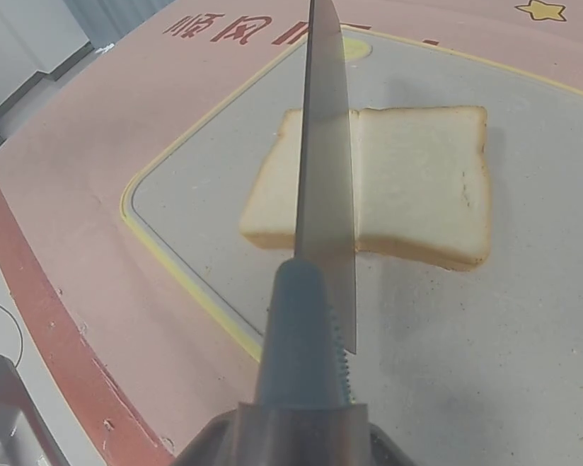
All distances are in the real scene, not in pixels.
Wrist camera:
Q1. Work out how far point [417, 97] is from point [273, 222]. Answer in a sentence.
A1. I get 10.5 centimeters.

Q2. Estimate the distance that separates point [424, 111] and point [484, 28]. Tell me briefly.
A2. Approximately 11.6 centimeters.

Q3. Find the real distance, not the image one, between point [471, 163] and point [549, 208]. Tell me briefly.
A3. Around 3.7 centimeters, point to point.

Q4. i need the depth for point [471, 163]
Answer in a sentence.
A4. It's roughly 13.7 centimeters from the lens.

